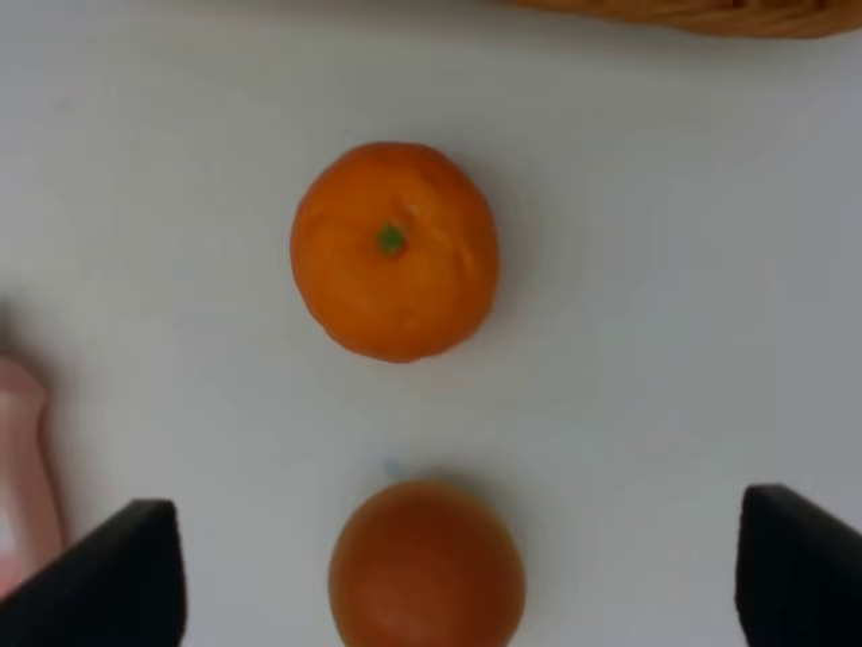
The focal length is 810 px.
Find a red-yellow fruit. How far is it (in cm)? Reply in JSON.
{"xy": [426, 566], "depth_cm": 25.8}
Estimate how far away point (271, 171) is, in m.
0.32
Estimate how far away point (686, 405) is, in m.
0.31
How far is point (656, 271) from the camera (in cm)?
31.2
